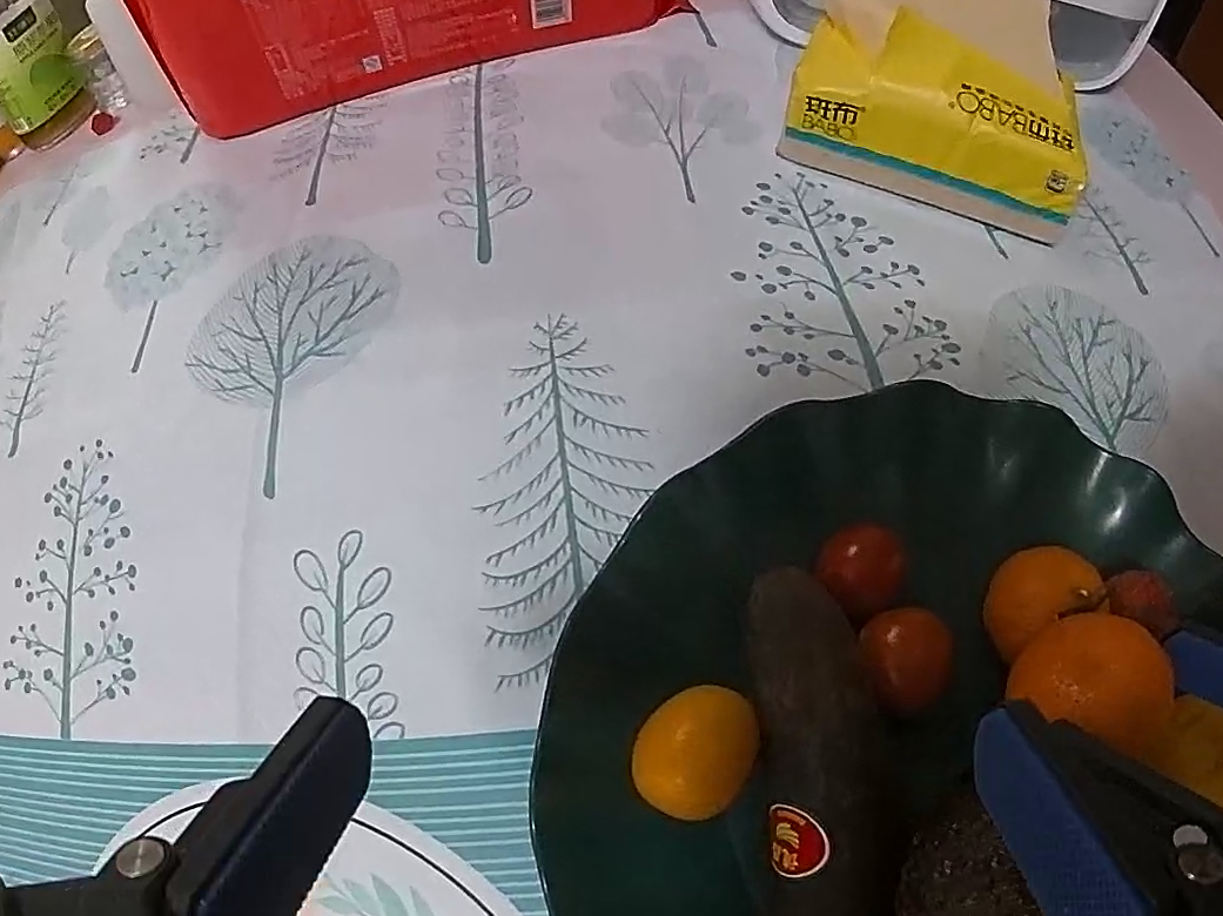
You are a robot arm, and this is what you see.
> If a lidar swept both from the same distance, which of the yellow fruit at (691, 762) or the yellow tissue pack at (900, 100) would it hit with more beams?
the yellow tissue pack
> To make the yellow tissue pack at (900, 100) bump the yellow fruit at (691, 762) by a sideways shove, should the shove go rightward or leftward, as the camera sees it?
leftward
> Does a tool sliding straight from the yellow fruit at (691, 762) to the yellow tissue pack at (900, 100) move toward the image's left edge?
no
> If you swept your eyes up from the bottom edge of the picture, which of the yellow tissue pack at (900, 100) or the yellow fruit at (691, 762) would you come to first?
the yellow fruit
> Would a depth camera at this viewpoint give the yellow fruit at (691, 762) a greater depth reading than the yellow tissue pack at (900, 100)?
no
